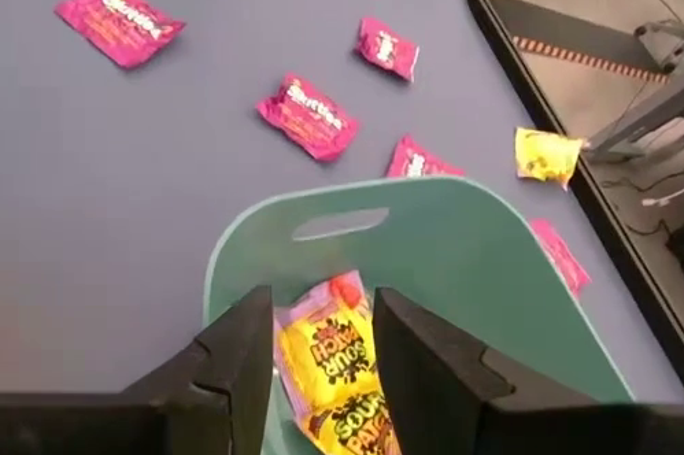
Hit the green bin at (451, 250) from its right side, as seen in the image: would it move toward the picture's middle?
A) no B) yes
B) yes
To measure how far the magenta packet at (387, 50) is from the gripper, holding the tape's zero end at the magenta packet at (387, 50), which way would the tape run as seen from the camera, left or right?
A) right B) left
B) left
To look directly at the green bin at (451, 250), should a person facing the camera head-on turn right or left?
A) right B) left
B) left
